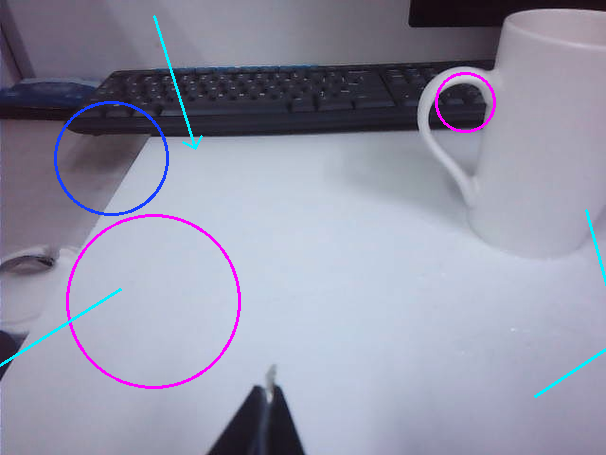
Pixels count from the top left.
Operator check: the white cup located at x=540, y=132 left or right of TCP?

right

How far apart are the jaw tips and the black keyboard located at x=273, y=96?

approx. 13.8 inches

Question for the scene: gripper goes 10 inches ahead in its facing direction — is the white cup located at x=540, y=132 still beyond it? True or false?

false

